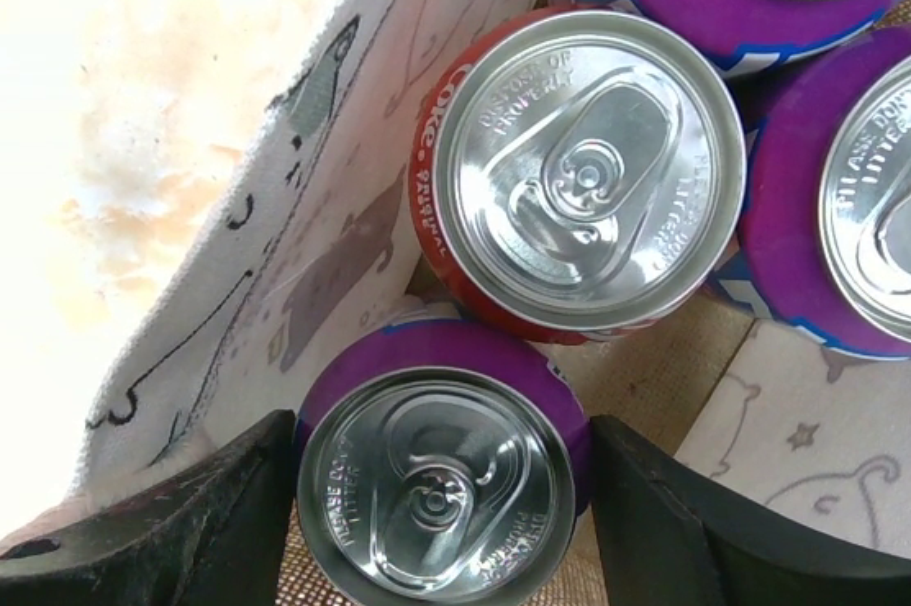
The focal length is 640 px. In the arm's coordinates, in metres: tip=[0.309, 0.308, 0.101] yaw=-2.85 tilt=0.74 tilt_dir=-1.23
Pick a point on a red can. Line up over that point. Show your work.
Red can: at (590, 174)
Spot straight below the gripper: (449, 428)
Offset right in the picture ≈ 0.025 m
Offset up in the picture ≈ 0.054 m
Picture right, in the arm's axes = (cos(yaw), sin(yaw)) = (cos(-2.85), sin(-2.85)) = (-0.958, -0.287)
Picture up, in the arm's axes = (-sin(yaw), cos(yaw)) = (0.287, -0.958)
Move = offset right × picture right + offset up × picture up = 0.025 × (-0.958, -0.287) + 0.054 × (0.287, -0.958) = (-0.008, -0.059) m
New position = tip + move = (0.309, 0.308) + (-0.008, -0.059) = (0.301, 0.249) m
Length of the move = √((-0.008)² + (-0.059)²) = 0.060 m
Already lined up (within 0.02 m)? 0.060 ≥ 0.02, so no
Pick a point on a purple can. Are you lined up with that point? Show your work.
Purple can: at (433, 492)
Spot straight below the gripper: (449, 428)
Offset right in the picture ≈ -0.002 m
Offset up in the picture ≈ -0.005 m
Picture right, in the arm's axes = (cos(yaw), sin(yaw)) = (cos(-2.85), sin(-2.85)) = (-0.958, -0.287)
Picture up, in the arm's axes = (-sin(yaw), cos(yaw)) = (0.287, -0.958)
Move = offset right × picture right + offset up × picture up = -0.002 × (-0.958, -0.287) + (-0.005) × (0.287, -0.958) = (0.000, 0.005) m
New position = tip + move = (0.309, 0.308) + (0.000, 0.005) = (0.309, 0.313) m
Length of the move = √(0.000² + 0.005²) = 0.005 m
Lined up (within 0.02 m)? 0.005 < 0.02, so yes
